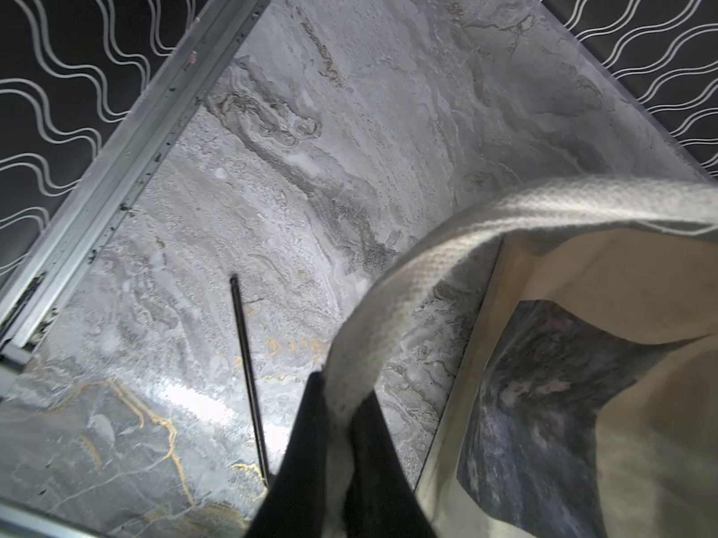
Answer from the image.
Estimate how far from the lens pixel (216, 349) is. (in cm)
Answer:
28.6 cm
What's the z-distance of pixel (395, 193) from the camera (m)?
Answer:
0.334 m
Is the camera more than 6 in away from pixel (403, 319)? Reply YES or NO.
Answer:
NO
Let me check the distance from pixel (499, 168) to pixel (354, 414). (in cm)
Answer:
37.5 cm
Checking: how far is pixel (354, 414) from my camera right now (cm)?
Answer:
7.5 cm
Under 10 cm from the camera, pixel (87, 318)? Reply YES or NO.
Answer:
NO
